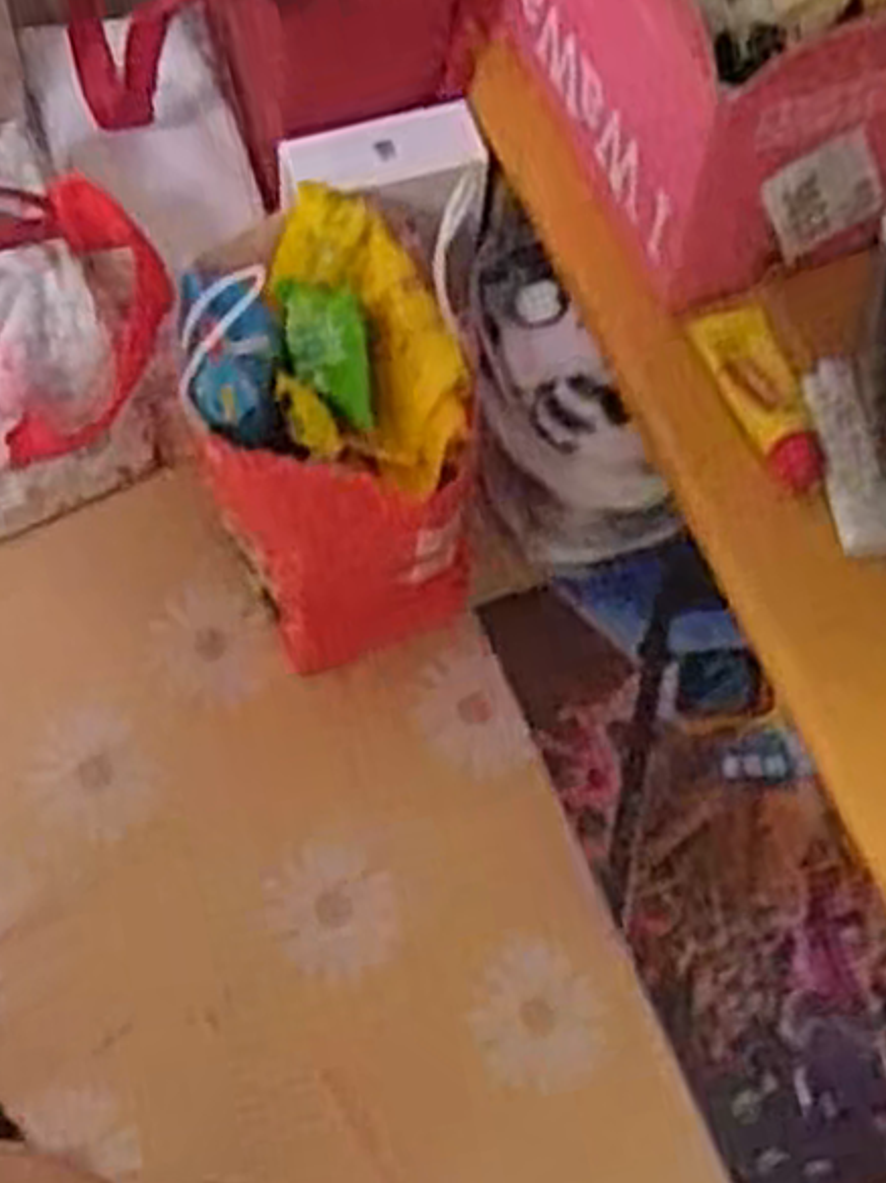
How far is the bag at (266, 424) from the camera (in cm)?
63.2
